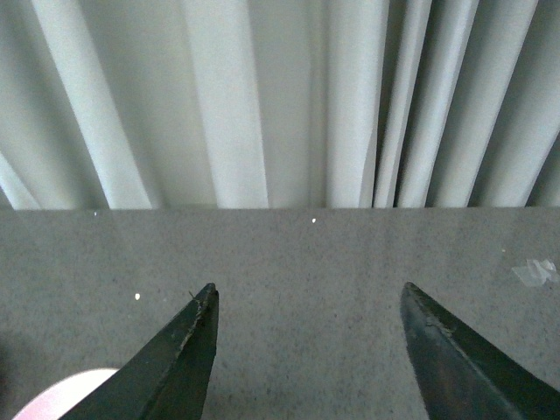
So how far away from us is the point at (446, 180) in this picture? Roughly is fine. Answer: 0.52 m
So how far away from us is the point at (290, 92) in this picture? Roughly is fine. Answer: 0.45 m
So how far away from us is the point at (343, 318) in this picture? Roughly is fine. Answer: 0.38 m
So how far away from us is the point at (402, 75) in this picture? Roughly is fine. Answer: 0.42 m
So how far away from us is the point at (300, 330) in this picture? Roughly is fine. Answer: 0.37 m
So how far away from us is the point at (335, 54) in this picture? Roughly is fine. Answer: 0.42 m
